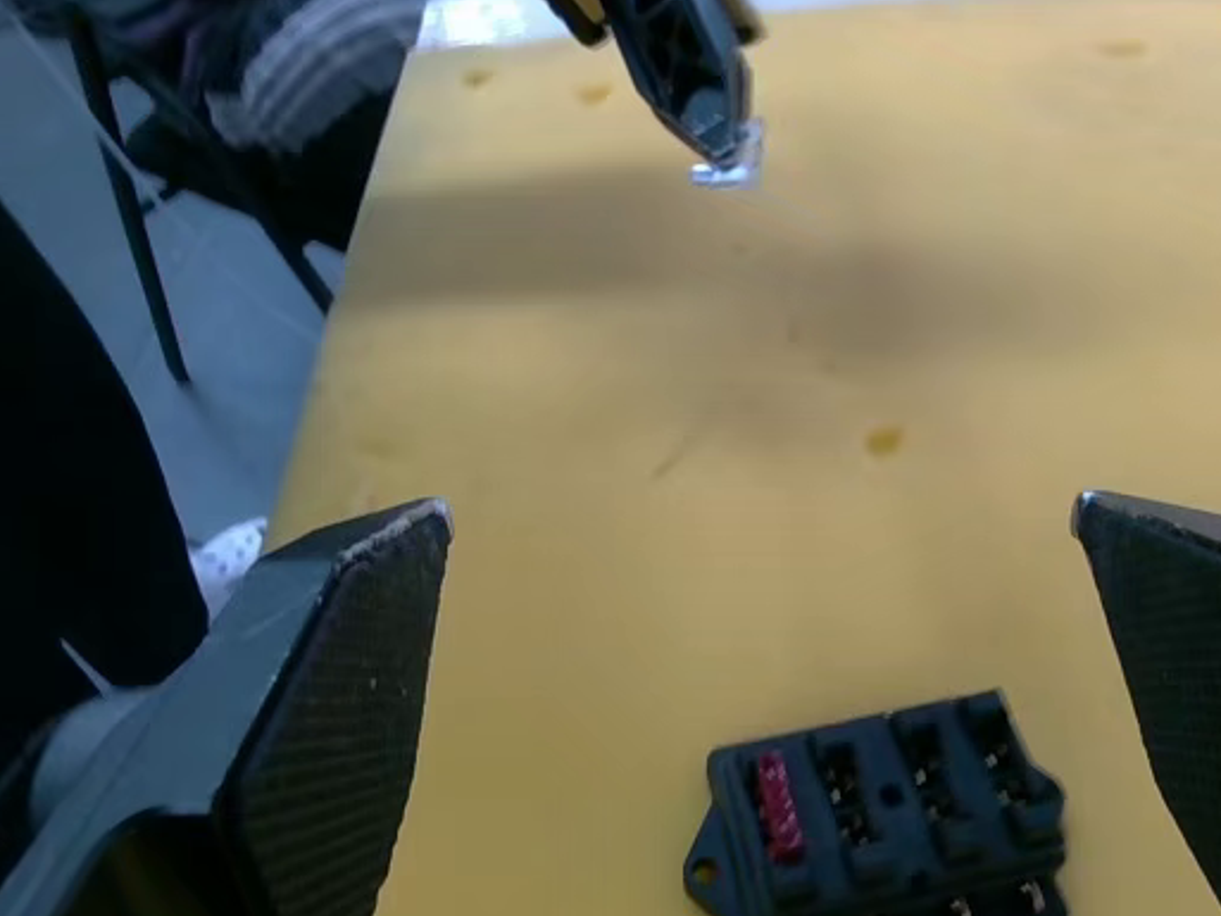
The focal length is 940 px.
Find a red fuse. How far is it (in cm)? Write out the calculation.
Pixel: (786, 838)
Endpoints: (770, 752), (789, 862)
Span in the image = √((789 − 770)² + (862 − 752)²) = 112 px
Real span ≈ 2.1 cm
Distance from the camera = focal length × real span ÷ span in the image = 940 × 2.1 ÷ 112 = 17.6 cm
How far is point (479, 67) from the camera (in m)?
0.446
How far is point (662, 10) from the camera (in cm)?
26.8
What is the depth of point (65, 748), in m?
0.350
